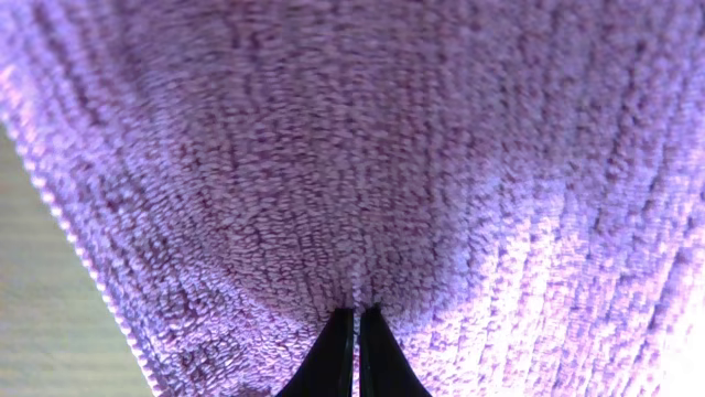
From the camera, how far is point [453, 280]? Round it. -> The camera is 9 cm from point [453, 280].
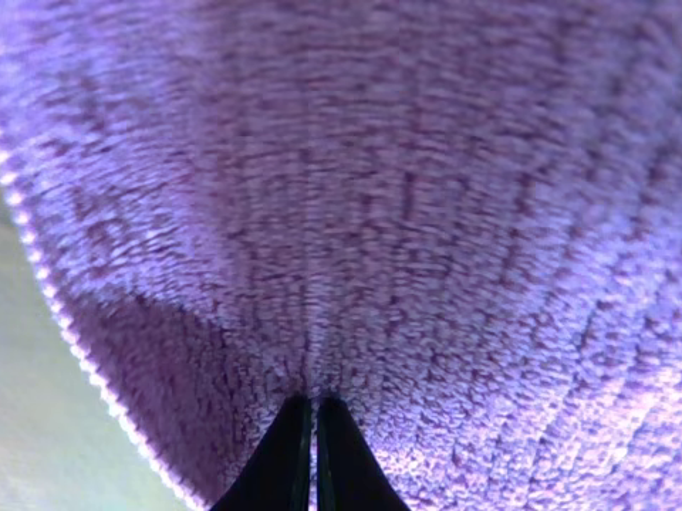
From the camera, how far is point [486, 37]? Round it. -> The camera is 7 cm from point [486, 37].
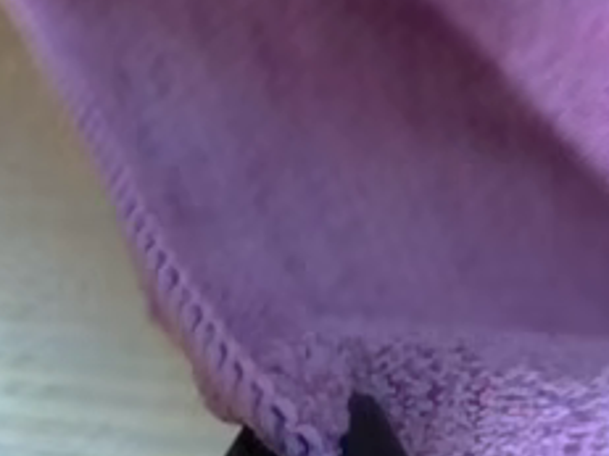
From the camera, how far is point [275, 35]? Round it. -> The camera is 20 cm from point [275, 35].
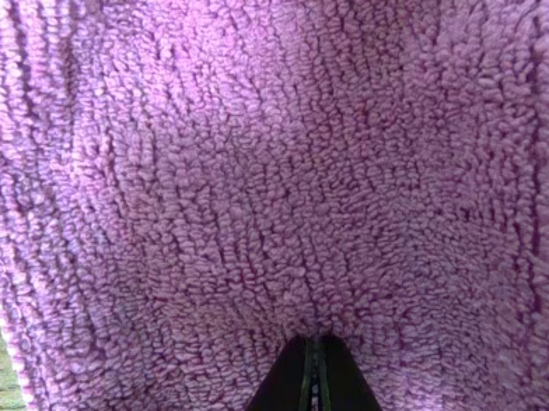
From the camera, how far is point [436, 42]? Round it. -> The camera is 9 cm from point [436, 42].
